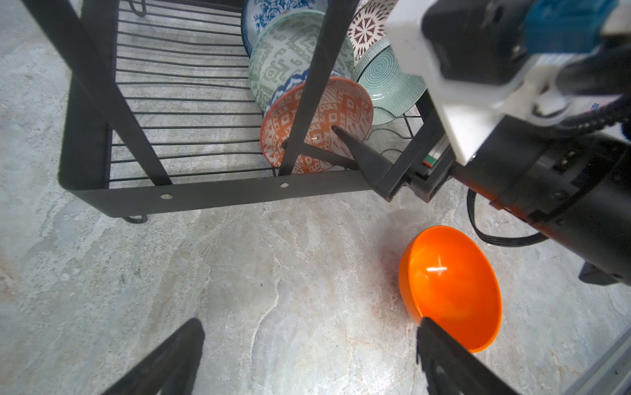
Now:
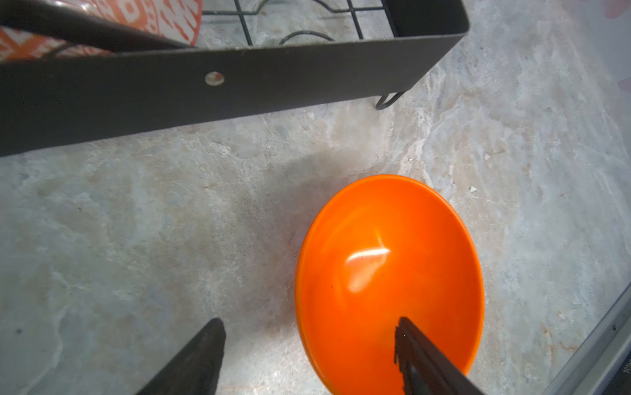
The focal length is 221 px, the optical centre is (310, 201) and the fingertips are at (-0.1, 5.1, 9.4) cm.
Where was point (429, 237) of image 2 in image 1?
[467, 264]
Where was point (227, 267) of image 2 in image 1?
[350, 269]
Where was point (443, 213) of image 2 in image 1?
[476, 252]
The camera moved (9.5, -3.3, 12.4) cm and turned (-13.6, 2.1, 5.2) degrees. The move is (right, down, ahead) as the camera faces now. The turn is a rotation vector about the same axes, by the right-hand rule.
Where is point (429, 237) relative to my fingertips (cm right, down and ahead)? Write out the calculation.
Match in image 1: (467, 264)
Lens distortion: small, but non-square pixels can throw off triangulation
Depth ≈ 14.0 cm
Right of the camera ≈ 7.5 cm
Down from the camera ≈ 2.1 cm
Offset = (right, down, depth) - fingertips = (7.5, 2.1, 14.0) - (-0.1, 5.1, 9.4) = (7.6, -3.0, 4.6) cm
If I closed now, would that point be between the fingertips? no
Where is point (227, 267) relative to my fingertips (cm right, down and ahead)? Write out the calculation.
Match in image 1: (350, 269)
Lens distortion: small
With the camera's turn undone = (350, 269) rotated by (13.6, -2.1, -5.2) degrees = (344, 211)
Disparity in x = 344 - 227 = 117 px
Pixels from centre = 344 - 310 = 34 px
Depth = (focal length × move right - pixels from centre × move ahead) / disparity = (221 × 9.5 - 34 × 12.4) / 117 = (2099.5 - 421.6) / 117 = 1677.9 / 117 = 14.3 cm
Right of the camera ≈ -5.4 cm
Down from the camera ≈ 4.0 cm
Offset = (right, down, depth) - fingertips = (-5.4, 4.0, 14.3) - (-0.1, 5.1, 9.4) = (-5.3, -1.1, 4.9) cm
If I closed now, would that point be between the fingertips? no
